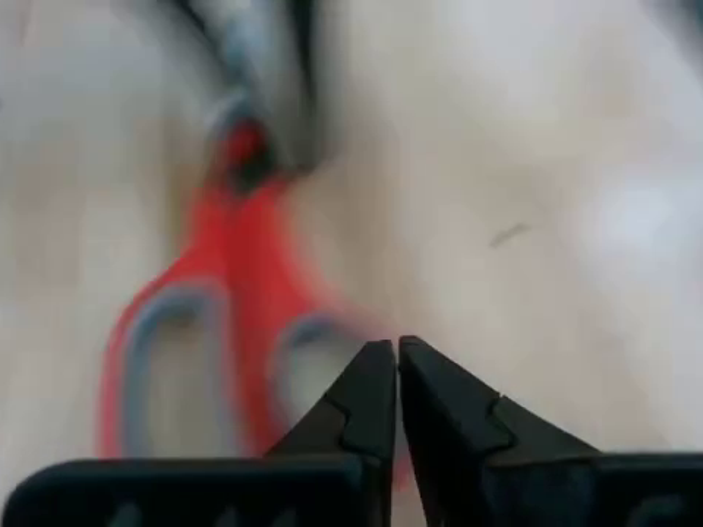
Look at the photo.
Operator: Given 10 in, is the spot at (287,312) nearer the camera than that?
Robot: Yes.
Operator: Give me the difference in range between the spot at (141,95) and the spot at (34,432), the first being farther. (Unit: inches)
Robot: ~2 in.
Operator: Checking: how far is the spot at (498,314) from the spot at (34,432)? (Unit: inches)
Robot: ~5 in.
Operator: depth from camera for the spot at (226,306)
(Unit: inches)
Robot: ~5 in.
Operator: Farther one, the spot at (672,135) or the spot at (498,314)?
Robot: The spot at (672,135).
Operator: Please compute the straight-line distance between the spot at (672,135) and the spot at (141,95). (Unit: inches)
Robot: ~8 in.
